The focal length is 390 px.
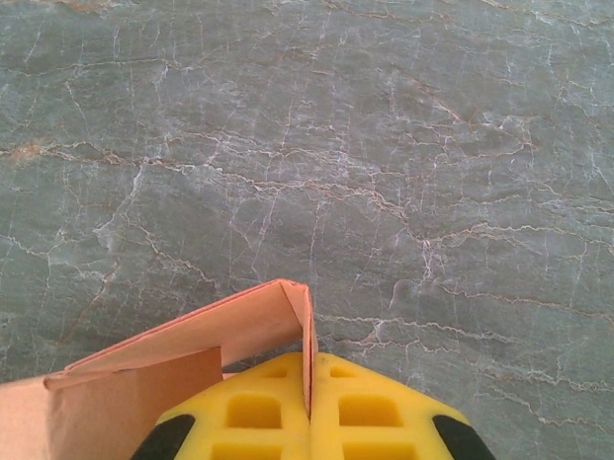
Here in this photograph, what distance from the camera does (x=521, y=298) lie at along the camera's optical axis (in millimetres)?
173

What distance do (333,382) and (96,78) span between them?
218 millimetres

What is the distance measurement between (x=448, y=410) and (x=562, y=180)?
0.173 meters

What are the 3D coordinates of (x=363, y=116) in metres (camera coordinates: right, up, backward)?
(0.030, 0.060, -0.205)

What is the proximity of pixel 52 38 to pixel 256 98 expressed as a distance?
128 millimetres

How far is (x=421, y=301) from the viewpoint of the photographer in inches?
6.81

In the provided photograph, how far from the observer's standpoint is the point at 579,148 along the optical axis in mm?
197

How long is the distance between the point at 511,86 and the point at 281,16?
138 mm

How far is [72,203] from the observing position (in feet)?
0.625

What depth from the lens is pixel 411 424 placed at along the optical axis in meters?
0.061

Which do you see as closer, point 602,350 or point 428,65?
point 602,350

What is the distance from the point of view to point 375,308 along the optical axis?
172 mm

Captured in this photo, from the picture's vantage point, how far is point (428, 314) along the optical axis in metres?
0.171

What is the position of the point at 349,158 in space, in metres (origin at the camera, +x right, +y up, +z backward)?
(0.022, 0.037, -0.197)

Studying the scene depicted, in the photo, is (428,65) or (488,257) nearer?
(488,257)

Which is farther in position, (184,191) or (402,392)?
(184,191)

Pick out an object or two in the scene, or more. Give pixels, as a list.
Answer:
- paper box [205,336]

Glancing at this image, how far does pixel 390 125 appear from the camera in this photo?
203 mm
